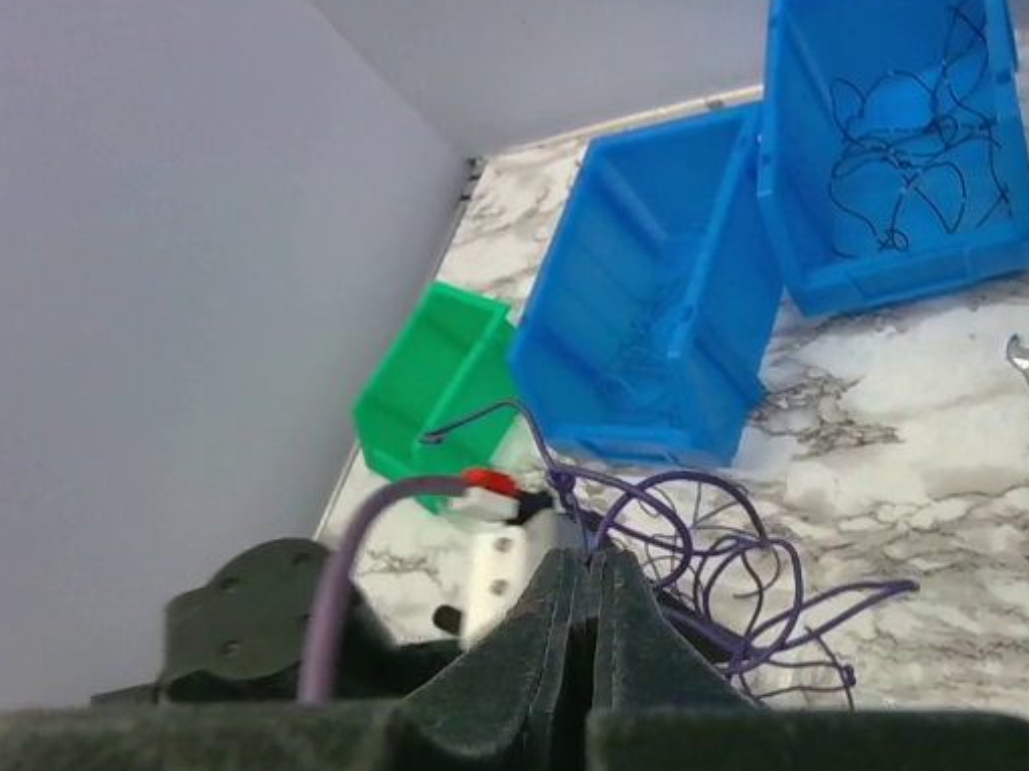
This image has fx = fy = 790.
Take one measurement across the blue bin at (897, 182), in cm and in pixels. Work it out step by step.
True span ≈ 15.2 cm
Edge pixels: (761, 154), (1019, 119)
Apparent span = √((1019 - 761)² + (154 - 119)²) = 260 px
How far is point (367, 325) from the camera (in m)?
0.88
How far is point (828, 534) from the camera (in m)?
0.50
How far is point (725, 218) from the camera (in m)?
0.51
